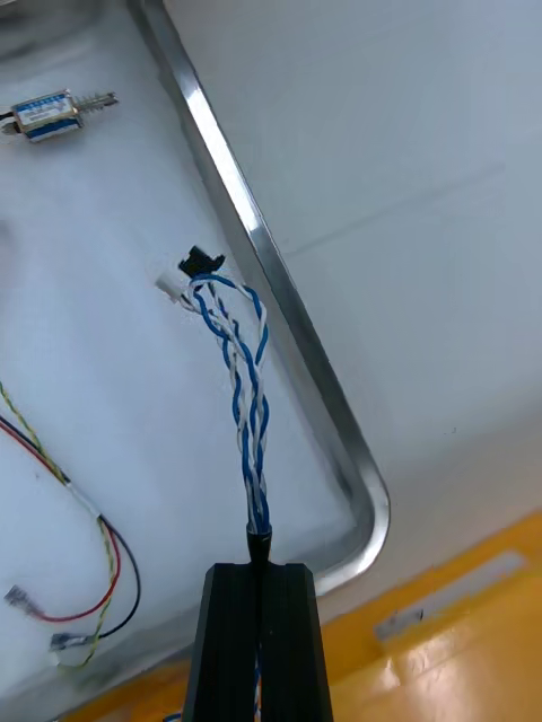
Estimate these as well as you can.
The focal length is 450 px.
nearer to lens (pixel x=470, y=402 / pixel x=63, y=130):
Pixel x=63, y=130
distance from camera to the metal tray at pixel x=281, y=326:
25.5 cm
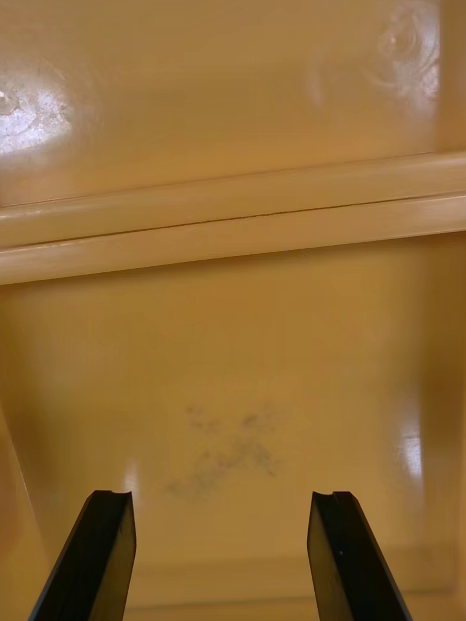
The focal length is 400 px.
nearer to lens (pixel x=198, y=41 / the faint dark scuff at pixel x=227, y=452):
Pixel x=198, y=41
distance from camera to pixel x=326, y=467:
26.4 cm
